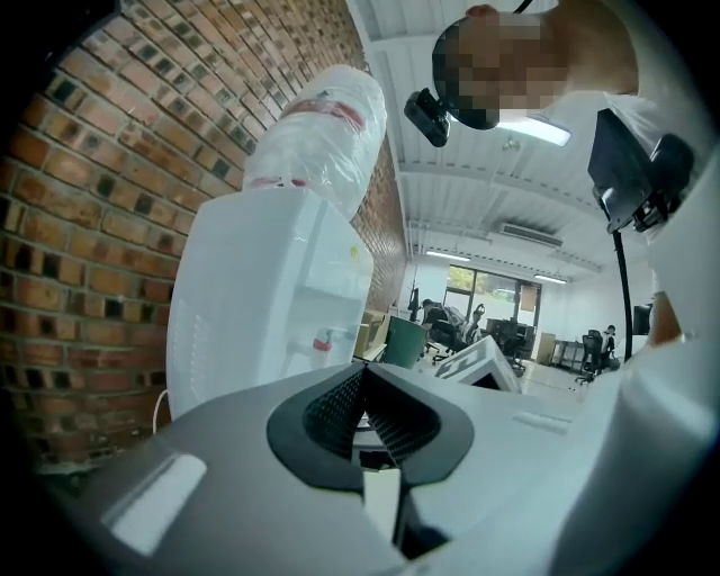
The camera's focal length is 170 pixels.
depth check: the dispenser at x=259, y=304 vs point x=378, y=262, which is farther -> point x=378, y=262
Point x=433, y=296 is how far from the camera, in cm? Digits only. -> 430.1
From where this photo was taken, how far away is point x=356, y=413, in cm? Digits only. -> 9.4
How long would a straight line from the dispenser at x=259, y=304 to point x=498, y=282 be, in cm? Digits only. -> 546.7
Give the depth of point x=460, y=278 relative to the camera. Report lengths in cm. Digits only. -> 424.6
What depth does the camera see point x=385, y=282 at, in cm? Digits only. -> 258.6
